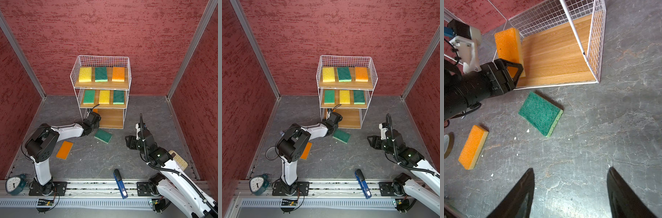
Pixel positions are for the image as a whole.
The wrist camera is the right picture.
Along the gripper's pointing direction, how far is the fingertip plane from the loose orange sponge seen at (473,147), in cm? 23.5 centimeters
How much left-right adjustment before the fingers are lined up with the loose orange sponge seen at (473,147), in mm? left: 301 millimeters
